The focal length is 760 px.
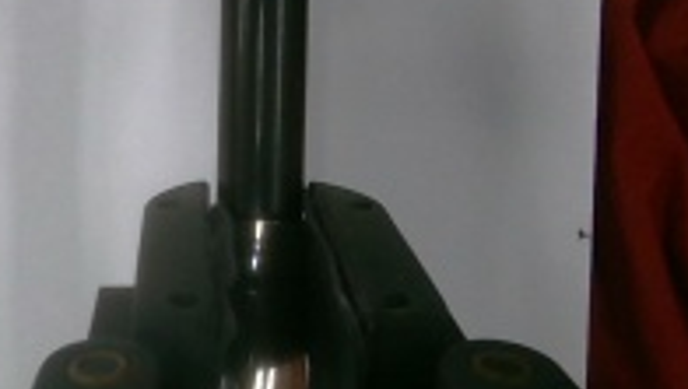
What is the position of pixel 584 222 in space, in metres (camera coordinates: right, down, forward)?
(0.051, 0.006, 0.180)

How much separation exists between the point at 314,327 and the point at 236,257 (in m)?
0.012

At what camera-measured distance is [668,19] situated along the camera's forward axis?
0.248 m

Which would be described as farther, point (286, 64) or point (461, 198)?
point (461, 198)

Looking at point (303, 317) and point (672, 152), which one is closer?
point (303, 317)

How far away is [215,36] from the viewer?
0.530 feet

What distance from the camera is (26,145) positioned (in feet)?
0.486

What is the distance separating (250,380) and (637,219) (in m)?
0.164

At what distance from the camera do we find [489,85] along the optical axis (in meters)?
0.177

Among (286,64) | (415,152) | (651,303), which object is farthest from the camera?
(651,303)

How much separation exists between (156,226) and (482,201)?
9.8 centimetres

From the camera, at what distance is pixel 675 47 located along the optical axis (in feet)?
0.800

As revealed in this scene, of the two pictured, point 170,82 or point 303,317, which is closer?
point 303,317

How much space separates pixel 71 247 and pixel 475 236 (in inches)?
3.39

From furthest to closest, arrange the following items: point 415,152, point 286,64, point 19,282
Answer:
point 415,152
point 19,282
point 286,64

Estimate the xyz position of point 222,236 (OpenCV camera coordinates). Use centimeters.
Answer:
(-1.5, 0.5, 9.2)

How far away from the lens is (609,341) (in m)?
0.229

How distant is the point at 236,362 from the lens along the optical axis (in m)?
0.090

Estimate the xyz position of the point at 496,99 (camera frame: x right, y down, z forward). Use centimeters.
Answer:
(3.2, -2.1, 17.8)

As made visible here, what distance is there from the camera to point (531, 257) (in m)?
0.176

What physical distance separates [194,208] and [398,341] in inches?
1.33

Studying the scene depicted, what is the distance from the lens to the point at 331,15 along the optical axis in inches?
6.65

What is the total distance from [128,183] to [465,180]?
0.073 m
